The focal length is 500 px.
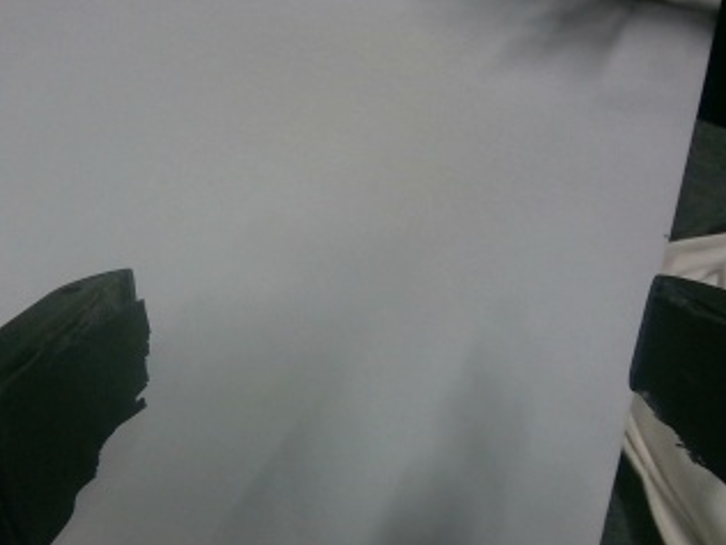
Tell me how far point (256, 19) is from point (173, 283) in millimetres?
187

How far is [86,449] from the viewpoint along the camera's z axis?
2.71 inches

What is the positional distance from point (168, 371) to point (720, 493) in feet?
0.62

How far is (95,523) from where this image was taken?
4.64 inches

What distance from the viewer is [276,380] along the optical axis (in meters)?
0.15

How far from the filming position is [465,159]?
0.22m

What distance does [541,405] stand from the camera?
0.15 m

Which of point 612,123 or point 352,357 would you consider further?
point 612,123

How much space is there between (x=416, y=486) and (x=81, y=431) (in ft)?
0.30

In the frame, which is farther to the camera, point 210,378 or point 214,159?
point 214,159

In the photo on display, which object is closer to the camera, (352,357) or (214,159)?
(352,357)

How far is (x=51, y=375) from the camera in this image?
62 millimetres

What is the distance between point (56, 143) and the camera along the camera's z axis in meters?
0.20

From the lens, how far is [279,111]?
229 mm

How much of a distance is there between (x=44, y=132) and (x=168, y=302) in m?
0.11

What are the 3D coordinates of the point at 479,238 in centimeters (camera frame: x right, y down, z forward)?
(4.4, -1.3, 19.5)

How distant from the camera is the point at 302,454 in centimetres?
13.5

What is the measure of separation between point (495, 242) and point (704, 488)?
112 mm

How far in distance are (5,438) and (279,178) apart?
0.516ft

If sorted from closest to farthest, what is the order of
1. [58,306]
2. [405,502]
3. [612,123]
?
[58,306] < [405,502] < [612,123]

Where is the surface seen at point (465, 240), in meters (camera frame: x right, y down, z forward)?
(0.039, -0.012, 0.193)

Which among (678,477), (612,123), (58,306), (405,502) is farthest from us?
(612,123)

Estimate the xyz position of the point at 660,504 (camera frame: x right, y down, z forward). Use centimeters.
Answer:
(10.6, 8.3, 18.1)
